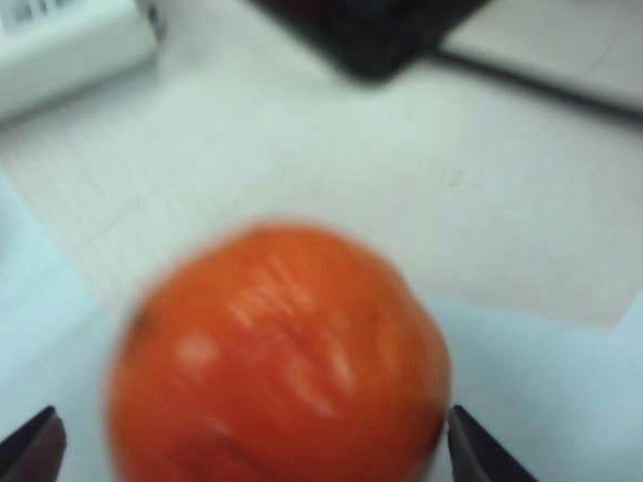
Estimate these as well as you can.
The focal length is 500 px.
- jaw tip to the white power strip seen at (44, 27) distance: 17.6 cm
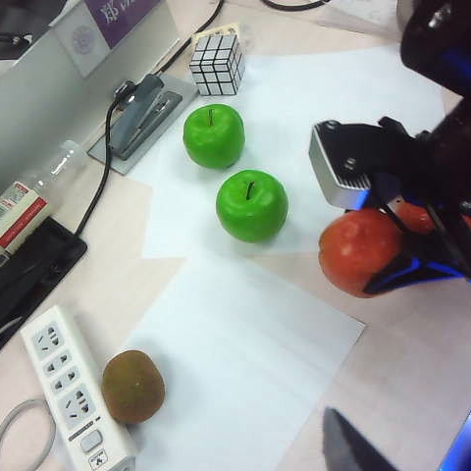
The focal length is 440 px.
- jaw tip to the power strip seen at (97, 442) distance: 38.7 cm
